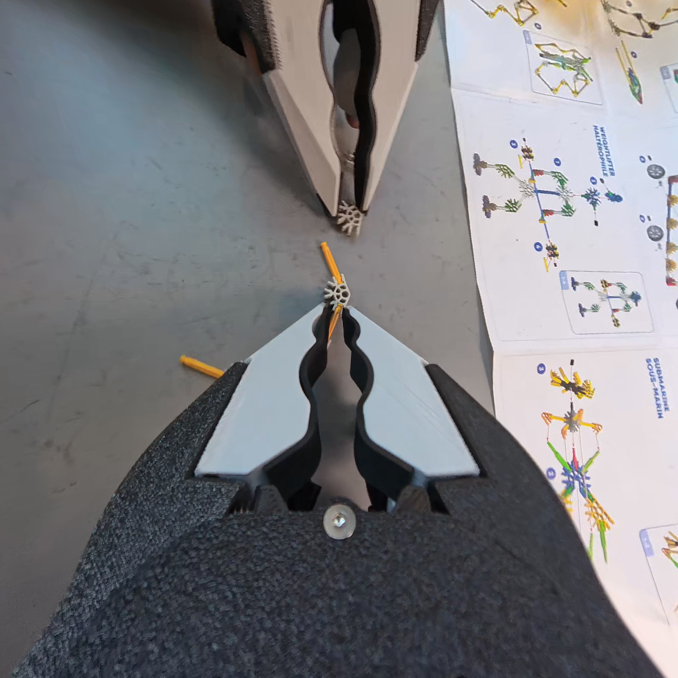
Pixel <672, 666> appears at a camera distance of 0.16 meters.
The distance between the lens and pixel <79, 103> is 0.14 meters.
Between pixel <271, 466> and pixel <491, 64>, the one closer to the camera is pixel <271, 466>.
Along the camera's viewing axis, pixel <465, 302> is 0.18 meters out.
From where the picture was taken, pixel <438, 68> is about 0.20 meters away.
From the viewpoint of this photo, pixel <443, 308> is 0.17 meters away.
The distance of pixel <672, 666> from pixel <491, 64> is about 0.39 meters.
